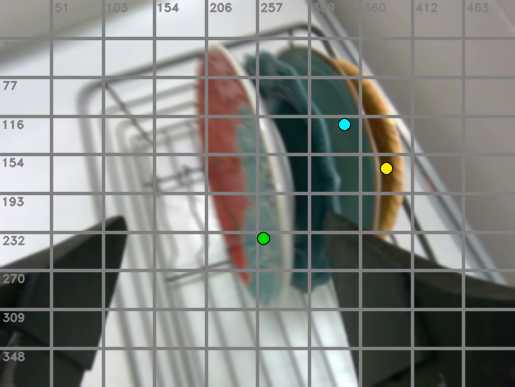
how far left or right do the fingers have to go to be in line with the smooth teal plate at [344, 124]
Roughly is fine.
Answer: 7cm to the right.
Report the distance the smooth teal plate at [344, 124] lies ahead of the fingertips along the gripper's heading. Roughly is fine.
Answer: 9cm.
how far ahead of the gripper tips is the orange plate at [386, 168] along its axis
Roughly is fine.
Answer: 8cm.
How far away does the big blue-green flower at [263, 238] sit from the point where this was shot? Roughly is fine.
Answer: 29cm.
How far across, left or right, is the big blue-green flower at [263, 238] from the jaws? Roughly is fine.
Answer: 3cm to the right.
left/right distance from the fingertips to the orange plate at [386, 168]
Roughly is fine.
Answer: 11cm to the right.
